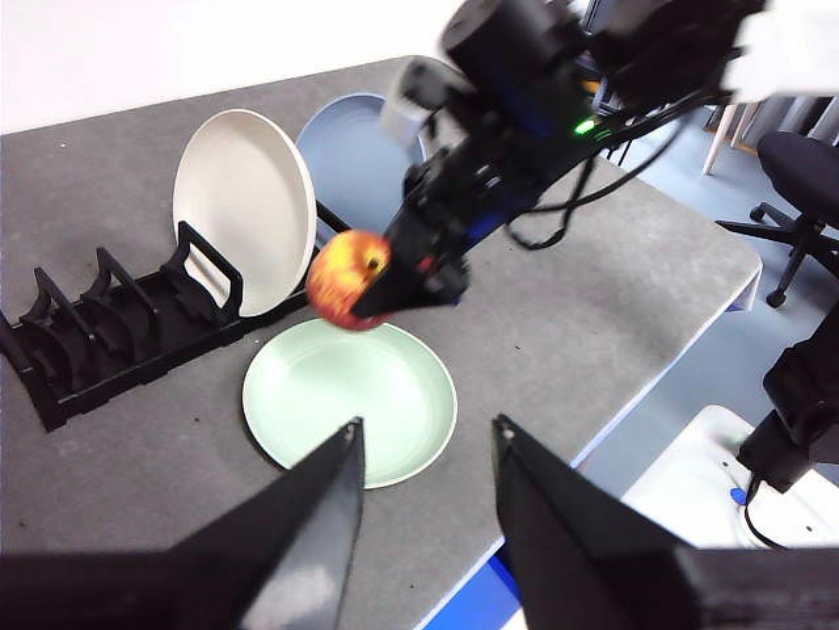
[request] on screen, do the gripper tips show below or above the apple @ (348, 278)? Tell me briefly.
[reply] In the shot, the gripper tips are below the apple @ (348, 278).
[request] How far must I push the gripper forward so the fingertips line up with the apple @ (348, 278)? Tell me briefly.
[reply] 30 centimetres more.
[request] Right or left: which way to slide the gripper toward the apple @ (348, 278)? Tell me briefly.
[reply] left
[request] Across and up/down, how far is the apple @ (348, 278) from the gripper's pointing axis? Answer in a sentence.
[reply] Move 6 centimetres left and 5 centimetres down.
